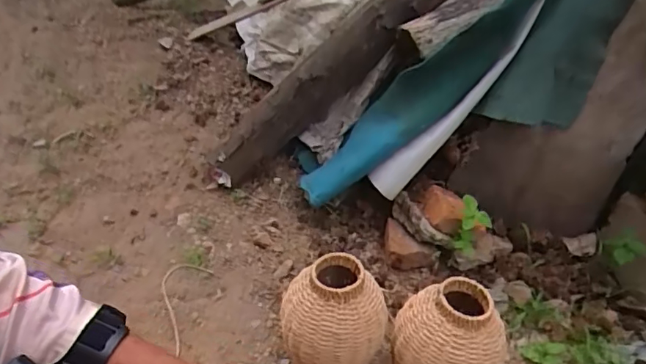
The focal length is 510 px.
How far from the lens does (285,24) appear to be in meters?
1.683

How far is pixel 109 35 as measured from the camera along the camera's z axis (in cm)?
205.7

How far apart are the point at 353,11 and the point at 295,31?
0.273m

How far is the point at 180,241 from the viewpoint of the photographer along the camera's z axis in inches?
48.11

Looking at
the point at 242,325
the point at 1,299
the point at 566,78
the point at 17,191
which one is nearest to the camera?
the point at 1,299

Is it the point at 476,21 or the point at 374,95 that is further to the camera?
the point at 374,95

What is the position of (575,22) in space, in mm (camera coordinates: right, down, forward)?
(526, -333, 1059)

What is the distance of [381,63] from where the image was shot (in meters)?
1.220

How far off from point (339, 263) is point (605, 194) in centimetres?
82.3

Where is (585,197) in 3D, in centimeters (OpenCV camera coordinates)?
(67.1, 3.8, 129.8)

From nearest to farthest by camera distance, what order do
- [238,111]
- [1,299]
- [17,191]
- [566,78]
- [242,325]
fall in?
[1,299] → [242,325] → [566,78] → [17,191] → [238,111]

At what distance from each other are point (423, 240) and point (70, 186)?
35.86 inches

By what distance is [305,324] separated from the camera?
2.610 ft

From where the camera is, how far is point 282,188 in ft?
4.519

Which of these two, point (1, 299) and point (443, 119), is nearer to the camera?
point (1, 299)

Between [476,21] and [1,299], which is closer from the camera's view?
[1,299]

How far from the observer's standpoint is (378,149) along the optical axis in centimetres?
115.2

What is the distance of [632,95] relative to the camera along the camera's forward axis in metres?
1.135

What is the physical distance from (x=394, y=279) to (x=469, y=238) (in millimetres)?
202

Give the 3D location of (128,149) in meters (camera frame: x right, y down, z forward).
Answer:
(-0.599, -0.100, 1.559)

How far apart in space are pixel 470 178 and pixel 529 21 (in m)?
0.394

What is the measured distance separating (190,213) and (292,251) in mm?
279

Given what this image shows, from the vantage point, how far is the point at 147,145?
1.558 metres
